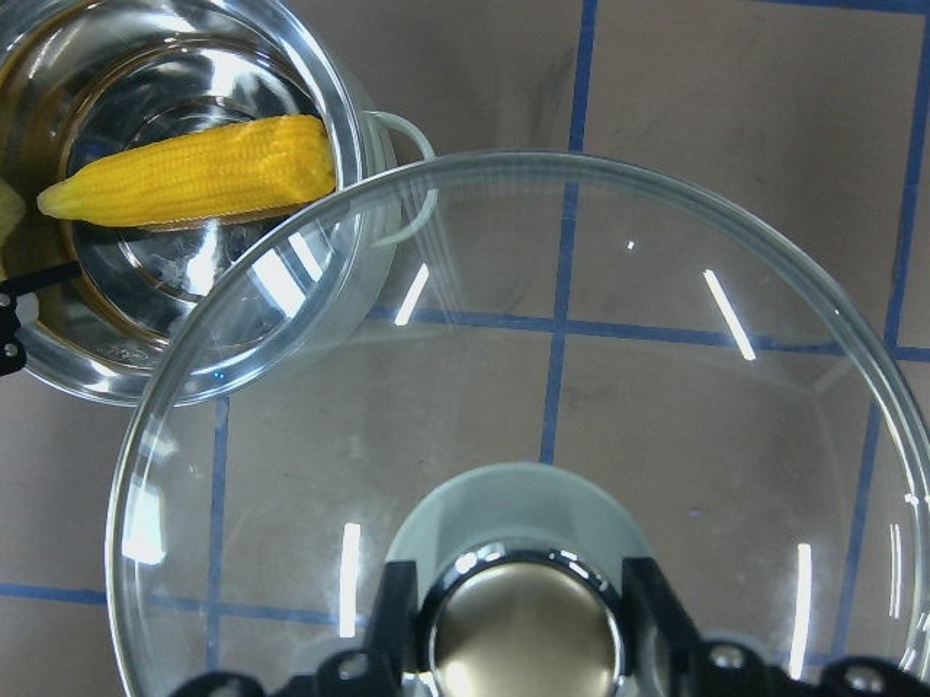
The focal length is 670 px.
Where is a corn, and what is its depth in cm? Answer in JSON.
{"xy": [266, 166], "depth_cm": 38.7}
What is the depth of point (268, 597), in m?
0.48
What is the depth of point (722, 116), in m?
0.47
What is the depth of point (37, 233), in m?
0.41
